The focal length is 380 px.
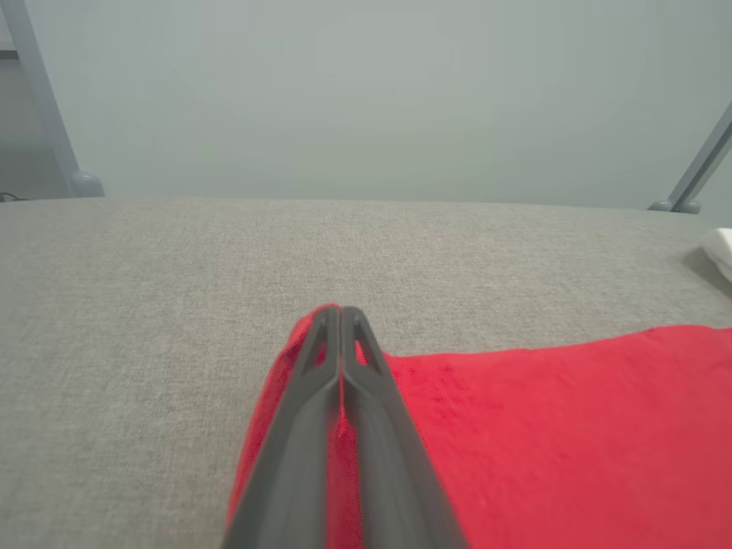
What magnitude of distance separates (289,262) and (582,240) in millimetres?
203

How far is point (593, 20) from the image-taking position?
437 millimetres

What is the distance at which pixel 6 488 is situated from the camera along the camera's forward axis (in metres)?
0.11

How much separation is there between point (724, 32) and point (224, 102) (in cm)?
64.4

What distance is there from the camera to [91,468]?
0.12 m

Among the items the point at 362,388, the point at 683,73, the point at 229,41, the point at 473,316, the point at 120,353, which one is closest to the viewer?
the point at 362,388

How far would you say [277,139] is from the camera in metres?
0.47

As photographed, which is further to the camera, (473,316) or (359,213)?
(359,213)

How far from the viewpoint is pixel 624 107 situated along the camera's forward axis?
0.52m

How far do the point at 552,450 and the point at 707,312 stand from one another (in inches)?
6.19

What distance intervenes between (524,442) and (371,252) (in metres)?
0.13

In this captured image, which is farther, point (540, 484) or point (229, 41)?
point (229, 41)

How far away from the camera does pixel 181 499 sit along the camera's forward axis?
11.2 cm

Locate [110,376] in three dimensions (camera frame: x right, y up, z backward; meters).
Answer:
(-0.100, -0.040, -0.140)

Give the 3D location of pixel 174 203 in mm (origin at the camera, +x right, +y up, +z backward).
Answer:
(-133, 49, -251)

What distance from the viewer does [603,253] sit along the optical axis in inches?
10.06

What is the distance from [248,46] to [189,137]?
5.28 inches

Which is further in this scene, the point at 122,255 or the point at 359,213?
the point at 359,213

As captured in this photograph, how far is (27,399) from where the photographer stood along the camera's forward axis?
0.424 feet

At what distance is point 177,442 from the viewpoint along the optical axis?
0.12m

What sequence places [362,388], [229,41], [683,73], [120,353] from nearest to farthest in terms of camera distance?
[362,388], [120,353], [229,41], [683,73]

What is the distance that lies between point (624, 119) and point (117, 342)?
0.65 metres

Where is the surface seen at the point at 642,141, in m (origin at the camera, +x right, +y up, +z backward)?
(0.410, 0.198, -0.563)
